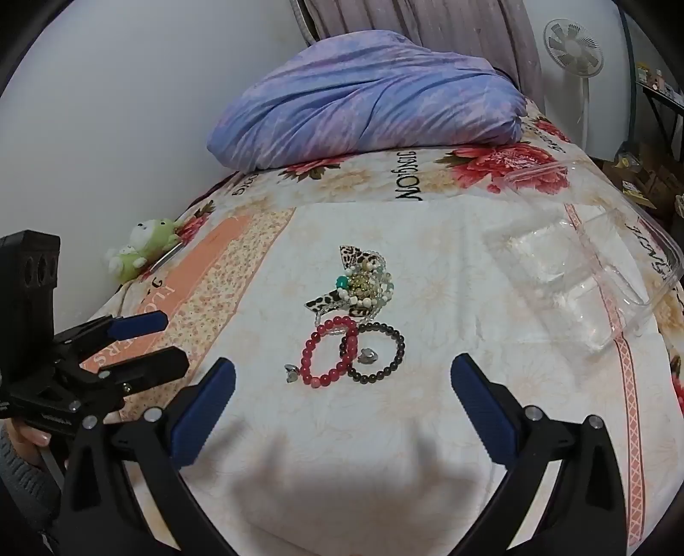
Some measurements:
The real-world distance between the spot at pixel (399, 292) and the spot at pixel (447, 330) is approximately 2.8 inches.
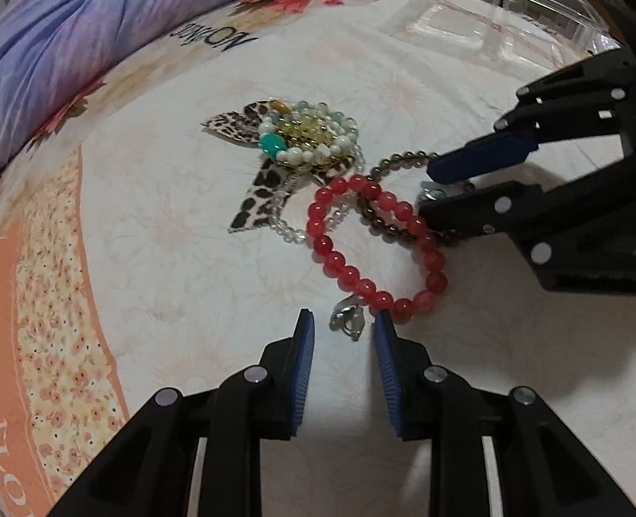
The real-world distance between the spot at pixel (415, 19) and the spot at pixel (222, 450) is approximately 14.6 inches.
